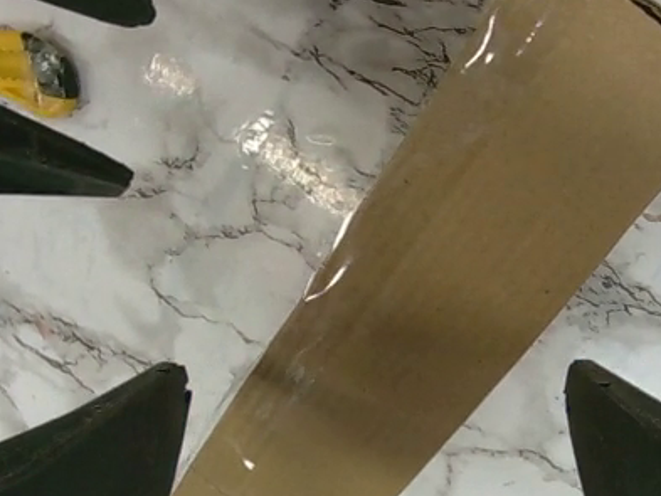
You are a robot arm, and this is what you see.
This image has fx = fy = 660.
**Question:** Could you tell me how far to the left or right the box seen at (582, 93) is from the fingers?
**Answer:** 4.3cm right.

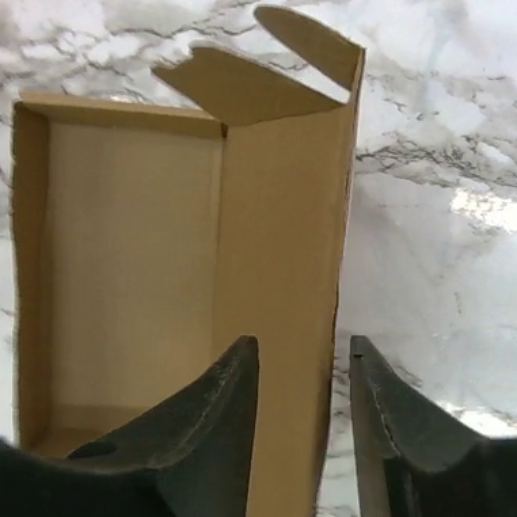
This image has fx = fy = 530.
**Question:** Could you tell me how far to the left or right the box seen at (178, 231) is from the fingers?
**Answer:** 7.4cm left.

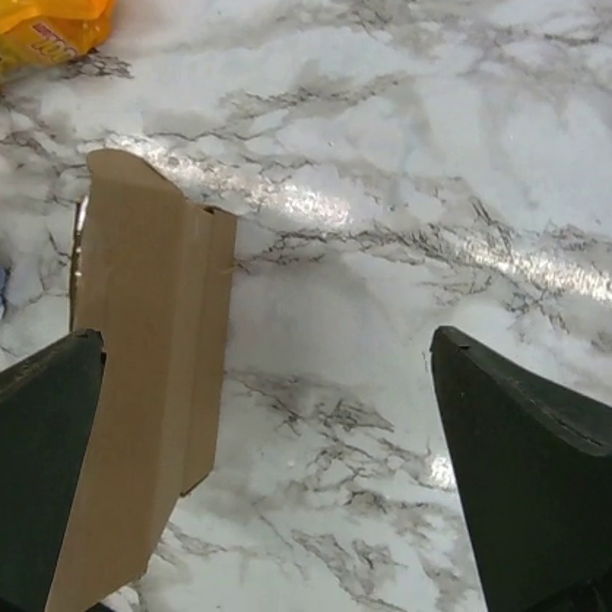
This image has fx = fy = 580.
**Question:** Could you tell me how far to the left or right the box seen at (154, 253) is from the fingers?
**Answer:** 5.3cm left.

